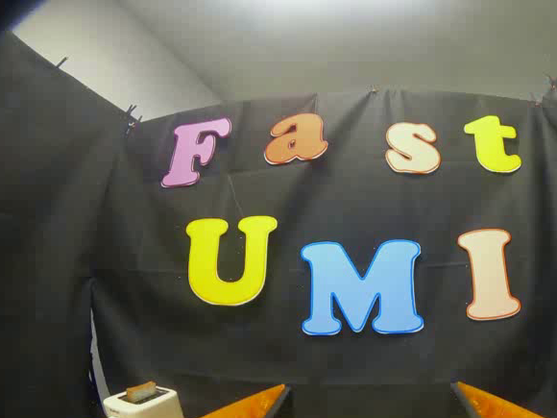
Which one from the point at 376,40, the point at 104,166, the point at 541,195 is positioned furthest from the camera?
the point at 376,40

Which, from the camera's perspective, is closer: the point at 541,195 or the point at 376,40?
the point at 541,195

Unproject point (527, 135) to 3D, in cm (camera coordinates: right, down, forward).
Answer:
(82.1, -35.3, 82.4)

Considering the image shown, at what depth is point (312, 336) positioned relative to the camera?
2.573ft

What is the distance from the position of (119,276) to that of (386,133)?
1.097 meters

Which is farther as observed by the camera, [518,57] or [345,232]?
[518,57]

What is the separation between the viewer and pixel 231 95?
271.6cm

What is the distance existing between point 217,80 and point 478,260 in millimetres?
2630

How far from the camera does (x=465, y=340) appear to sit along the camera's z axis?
65.3cm

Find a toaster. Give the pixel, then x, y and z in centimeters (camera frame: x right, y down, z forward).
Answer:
[143,409], at (-35.3, 47.8, 53.2)

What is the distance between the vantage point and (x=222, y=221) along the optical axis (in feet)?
3.284

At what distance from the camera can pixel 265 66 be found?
2372mm

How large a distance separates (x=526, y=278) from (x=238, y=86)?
266.1cm

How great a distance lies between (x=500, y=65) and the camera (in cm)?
167.4

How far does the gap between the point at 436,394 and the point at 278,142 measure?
40.03 inches

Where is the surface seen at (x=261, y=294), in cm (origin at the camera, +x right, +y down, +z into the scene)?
(-5.5, 27.5, 87.3)

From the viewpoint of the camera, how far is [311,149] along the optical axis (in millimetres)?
1014

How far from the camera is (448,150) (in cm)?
88.1
